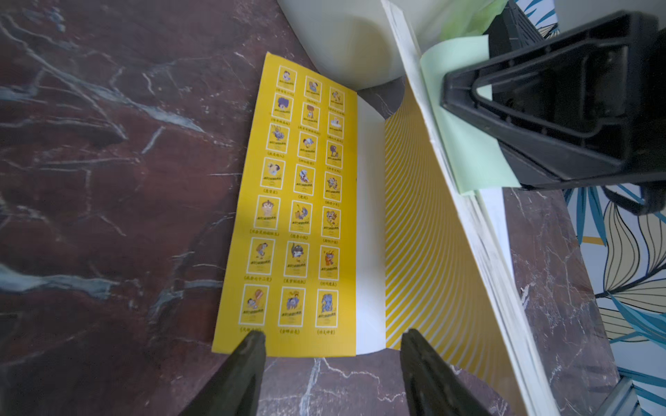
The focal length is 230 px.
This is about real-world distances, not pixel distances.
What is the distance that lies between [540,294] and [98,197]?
0.567 meters

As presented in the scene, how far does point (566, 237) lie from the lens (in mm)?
529

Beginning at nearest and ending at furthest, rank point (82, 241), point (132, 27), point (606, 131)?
point (606, 131), point (82, 241), point (132, 27)

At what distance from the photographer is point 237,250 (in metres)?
0.153

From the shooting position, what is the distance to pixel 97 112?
138 mm

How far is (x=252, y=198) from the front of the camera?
16.5 centimetres

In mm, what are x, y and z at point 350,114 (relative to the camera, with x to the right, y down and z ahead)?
(17, -82, 223)

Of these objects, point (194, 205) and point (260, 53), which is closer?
point (194, 205)

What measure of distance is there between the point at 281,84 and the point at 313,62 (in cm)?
5.9

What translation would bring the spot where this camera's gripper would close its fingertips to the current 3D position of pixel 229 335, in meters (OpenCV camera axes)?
(-0.062, 0.022, 0.045)

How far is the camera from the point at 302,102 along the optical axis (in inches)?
8.00

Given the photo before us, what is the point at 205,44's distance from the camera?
184 mm

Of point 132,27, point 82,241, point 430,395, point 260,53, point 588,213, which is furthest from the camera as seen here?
point 588,213

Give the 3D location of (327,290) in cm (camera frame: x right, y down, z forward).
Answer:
(-0.3, 5.5, 16.5)

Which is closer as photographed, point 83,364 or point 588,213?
point 83,364

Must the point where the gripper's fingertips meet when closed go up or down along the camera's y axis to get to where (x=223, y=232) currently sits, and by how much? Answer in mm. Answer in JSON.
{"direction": "up", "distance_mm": 34}

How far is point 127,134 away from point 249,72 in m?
0.102

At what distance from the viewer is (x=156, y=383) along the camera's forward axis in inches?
4.88

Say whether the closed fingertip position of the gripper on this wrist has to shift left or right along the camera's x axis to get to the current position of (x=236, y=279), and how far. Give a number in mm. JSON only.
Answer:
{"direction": "left", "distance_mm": 61}

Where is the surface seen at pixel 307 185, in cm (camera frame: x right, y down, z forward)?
(-1.9, -1.6, 18.2)

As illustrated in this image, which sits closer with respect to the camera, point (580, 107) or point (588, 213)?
point (580, 107)

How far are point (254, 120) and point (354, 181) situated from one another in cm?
9.2

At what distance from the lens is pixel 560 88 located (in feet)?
0.382

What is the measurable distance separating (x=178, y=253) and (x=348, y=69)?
20.7cm

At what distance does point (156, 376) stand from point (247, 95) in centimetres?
18.6

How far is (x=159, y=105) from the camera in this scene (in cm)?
15.6

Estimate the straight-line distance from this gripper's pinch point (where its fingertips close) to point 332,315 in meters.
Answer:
0.070
